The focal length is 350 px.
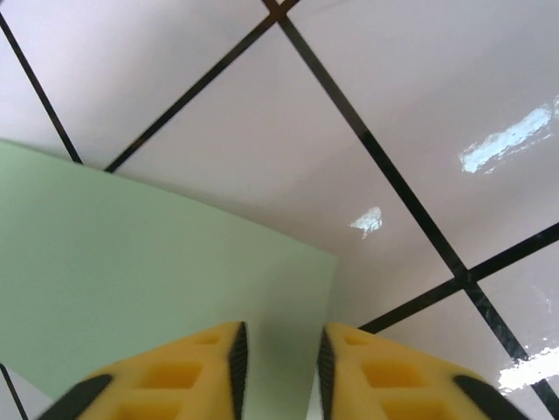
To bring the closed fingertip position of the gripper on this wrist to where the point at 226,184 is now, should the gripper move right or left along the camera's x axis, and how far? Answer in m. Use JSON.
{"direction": "left", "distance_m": 0.019}

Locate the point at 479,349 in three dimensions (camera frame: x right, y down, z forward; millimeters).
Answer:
(57, 39, 97)

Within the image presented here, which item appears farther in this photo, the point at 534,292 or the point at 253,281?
the point at 253,281

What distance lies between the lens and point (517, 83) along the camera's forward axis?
9.1 centimetres

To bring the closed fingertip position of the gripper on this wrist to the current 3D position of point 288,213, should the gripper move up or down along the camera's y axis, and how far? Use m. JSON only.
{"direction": "up", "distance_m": 0.034}

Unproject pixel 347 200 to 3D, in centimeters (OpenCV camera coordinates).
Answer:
(2.2, -0.3, 10.8)

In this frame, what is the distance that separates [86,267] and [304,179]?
0.328 ft

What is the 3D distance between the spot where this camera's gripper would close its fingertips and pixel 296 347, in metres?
0.02

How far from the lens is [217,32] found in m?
0.12

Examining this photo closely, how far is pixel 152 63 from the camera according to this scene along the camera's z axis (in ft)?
0.43

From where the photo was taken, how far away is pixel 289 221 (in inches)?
4.50

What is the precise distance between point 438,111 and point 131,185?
11.1 centimetres

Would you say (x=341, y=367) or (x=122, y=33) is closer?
(x=341, y=367)

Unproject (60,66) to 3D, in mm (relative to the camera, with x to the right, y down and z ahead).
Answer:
(-93, -62, 146)

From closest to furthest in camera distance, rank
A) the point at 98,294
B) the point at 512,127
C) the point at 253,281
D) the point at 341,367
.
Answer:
the point at 341,367 < the point at 512,127 < the point at 253,281 < the point at 98,294

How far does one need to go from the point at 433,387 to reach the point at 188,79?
118mm

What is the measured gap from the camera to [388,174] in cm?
10.3

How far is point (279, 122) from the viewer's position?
0.11 meters

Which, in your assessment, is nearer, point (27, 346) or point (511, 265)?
point (511, 265)

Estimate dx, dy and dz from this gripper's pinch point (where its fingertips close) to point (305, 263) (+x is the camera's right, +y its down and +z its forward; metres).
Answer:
(0.007, -0.017, 0.019)

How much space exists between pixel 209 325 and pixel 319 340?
0.132ft

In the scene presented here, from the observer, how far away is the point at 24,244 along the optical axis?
15.7 centimetres

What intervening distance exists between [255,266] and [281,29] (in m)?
0.08

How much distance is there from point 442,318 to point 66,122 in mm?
162

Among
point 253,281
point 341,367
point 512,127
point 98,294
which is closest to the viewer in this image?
point 341,367

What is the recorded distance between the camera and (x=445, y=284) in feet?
0.33

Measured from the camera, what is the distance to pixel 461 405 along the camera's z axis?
5.5 centimetres
